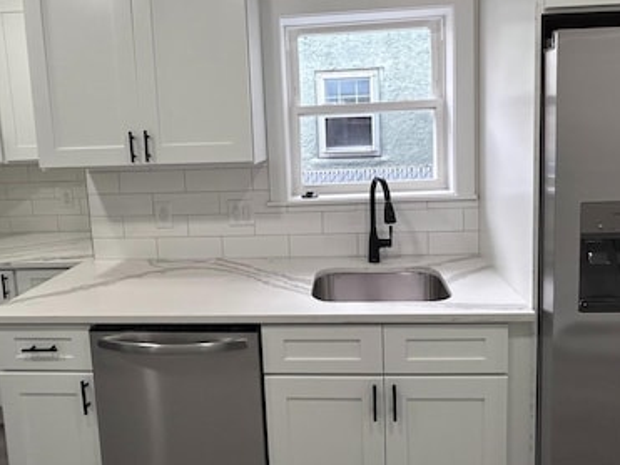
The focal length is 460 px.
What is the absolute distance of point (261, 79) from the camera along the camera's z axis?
81.3 inches

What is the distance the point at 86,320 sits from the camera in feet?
5.56

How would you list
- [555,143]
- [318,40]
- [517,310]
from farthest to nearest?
[318,40]
[517,310]
[555,143]

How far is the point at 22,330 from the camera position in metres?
1.76

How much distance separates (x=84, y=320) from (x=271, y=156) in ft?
3.40

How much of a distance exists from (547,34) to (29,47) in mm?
2006

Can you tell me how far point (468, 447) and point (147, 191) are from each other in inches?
69.7

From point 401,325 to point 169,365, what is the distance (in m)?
0.82

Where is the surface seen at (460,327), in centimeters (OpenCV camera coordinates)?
(51, 31, 160)

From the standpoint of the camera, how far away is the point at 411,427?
1.70 m

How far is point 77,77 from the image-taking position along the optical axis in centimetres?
188

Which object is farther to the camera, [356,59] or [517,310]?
[356,59]

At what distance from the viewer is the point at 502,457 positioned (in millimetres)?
1700

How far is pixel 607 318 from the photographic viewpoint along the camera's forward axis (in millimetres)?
1426

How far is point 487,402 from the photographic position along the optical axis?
166 centimetres

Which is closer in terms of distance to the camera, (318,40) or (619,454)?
(619,454)

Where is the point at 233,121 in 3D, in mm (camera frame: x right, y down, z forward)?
(-317, -471, 1869)

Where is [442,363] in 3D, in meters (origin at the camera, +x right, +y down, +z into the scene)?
(0.46, 0.44, 1.64)

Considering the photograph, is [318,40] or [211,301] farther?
[318,40]

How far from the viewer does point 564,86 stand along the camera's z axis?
1284mm

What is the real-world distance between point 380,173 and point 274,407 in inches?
46.0

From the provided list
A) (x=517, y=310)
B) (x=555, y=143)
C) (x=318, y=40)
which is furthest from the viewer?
(x=318, y=40)

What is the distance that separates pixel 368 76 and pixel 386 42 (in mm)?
181
